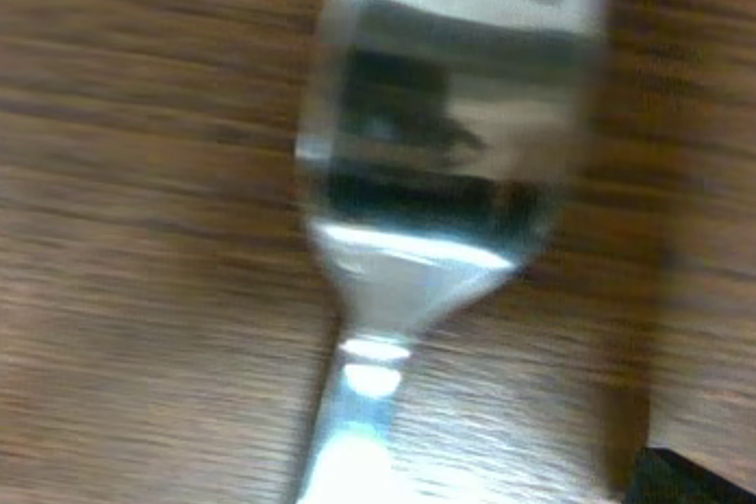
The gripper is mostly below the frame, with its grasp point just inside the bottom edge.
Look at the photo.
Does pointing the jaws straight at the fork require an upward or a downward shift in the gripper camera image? up
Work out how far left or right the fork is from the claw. 2.0 cm right
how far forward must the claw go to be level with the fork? approx. 0.7 cm
